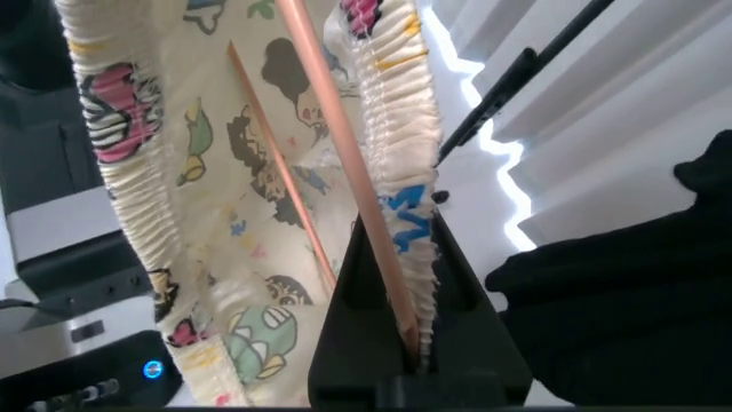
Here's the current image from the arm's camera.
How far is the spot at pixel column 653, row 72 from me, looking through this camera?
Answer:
Approximately 823 millimetres.
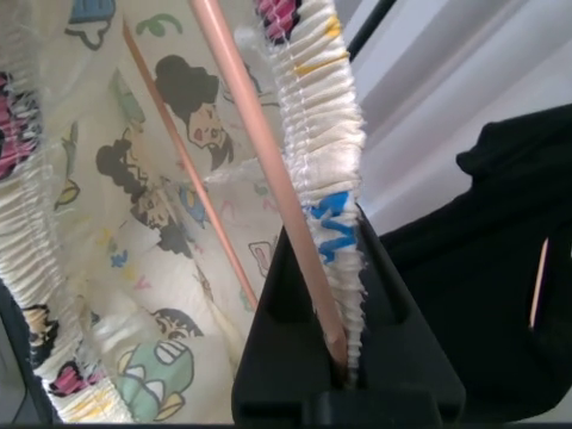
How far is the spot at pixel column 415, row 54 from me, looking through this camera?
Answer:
Approximately 1030 millimetres.
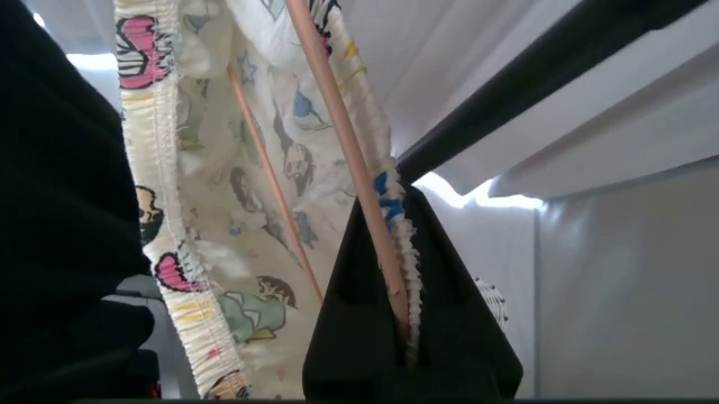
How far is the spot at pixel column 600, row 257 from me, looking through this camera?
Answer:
Approximately 1033 millimetres.
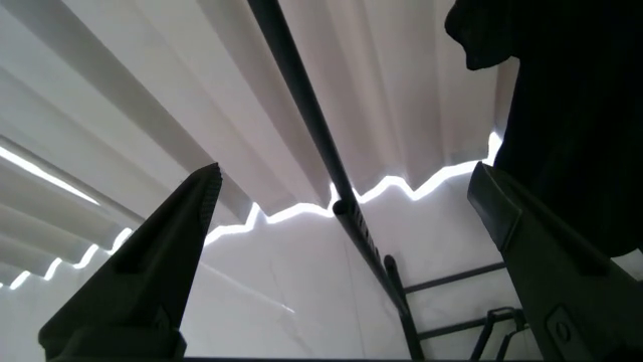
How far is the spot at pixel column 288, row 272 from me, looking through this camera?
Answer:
Approximately 1193 millimetres.
